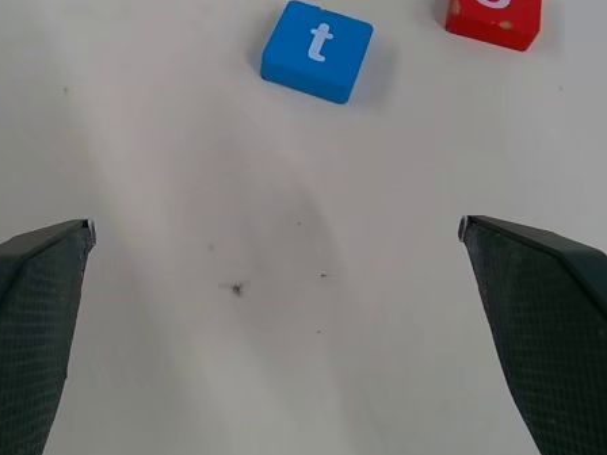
The depth of the surface at (26, 100) is 16.6cm.
The depth of the surface at (21, 394) is 6.9cm.
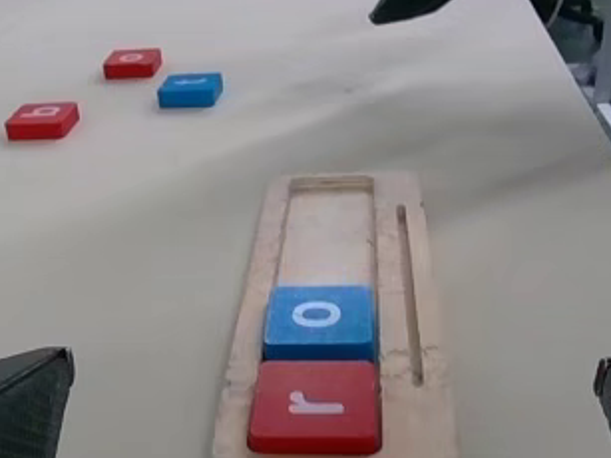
The depth of the surface at (375, 255) is 26.1cm.
The depth of the surface at (361, 301) is 22.7cm.
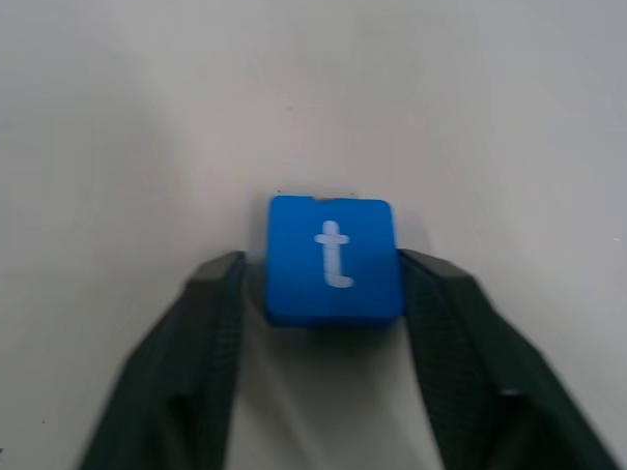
The depth of the surface at (178, 229) is 11.0cm.
The depth of the surface at (109, 284) is 10.2cm.
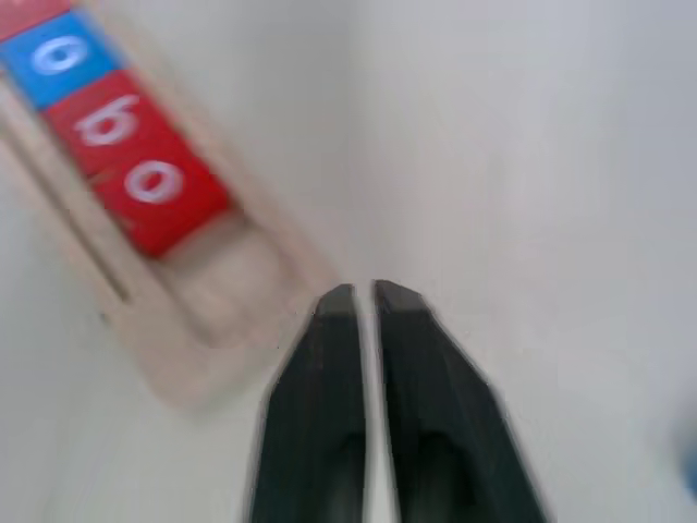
The depth of the surface at (410, 222) is 14.3cm.
The depth of the surface at (425, 319) is 7.7cm.
